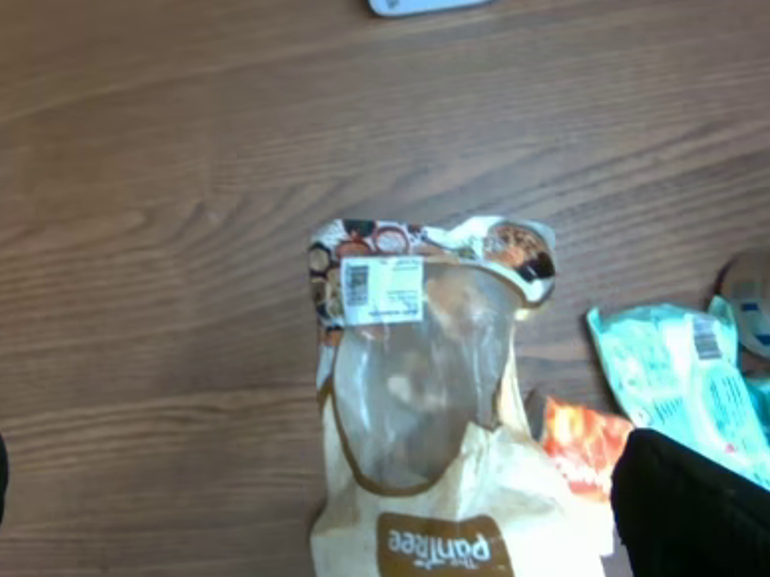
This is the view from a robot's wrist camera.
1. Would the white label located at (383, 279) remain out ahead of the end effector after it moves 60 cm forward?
no
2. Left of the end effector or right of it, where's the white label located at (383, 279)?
right
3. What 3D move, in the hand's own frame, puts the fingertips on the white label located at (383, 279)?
4.6 cm right, 11.8 cm down, 25.1 cm forward
